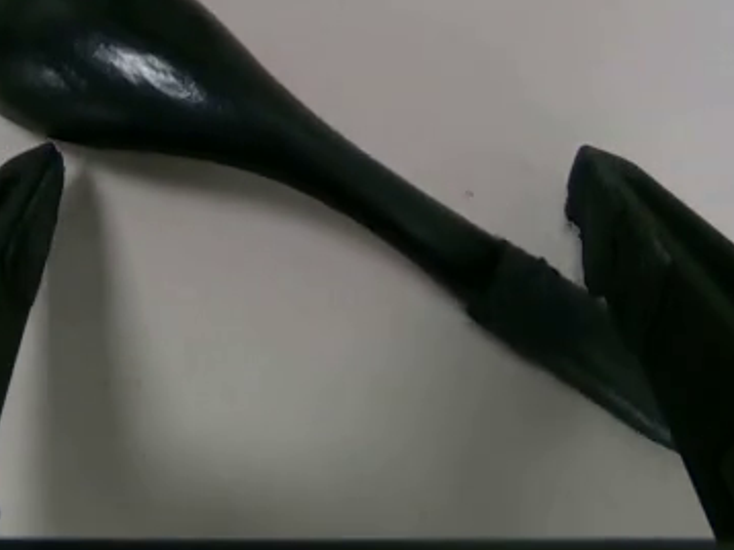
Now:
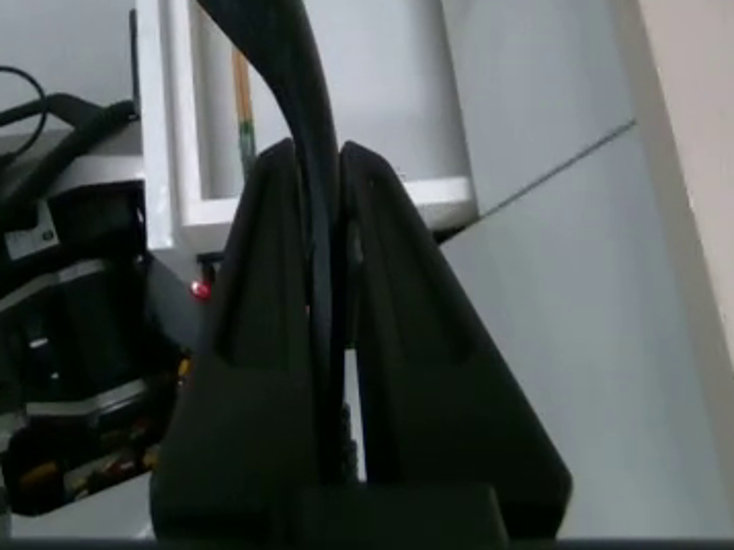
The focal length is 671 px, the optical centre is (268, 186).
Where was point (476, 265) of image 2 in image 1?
hidden
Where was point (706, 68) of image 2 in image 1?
out of view
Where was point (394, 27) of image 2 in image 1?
out of view
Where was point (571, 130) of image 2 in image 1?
out of view
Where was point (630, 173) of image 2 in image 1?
out of view
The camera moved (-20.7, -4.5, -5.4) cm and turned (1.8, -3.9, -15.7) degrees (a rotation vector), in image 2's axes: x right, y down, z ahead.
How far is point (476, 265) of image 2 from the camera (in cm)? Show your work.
In image 1: hidden, so can't triangulate
Estimated depth ≈ 46.2 cm
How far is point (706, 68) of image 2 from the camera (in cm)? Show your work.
In image 1: out of view, so can't triangulate
Estimated depth ≈ 21.1 cm
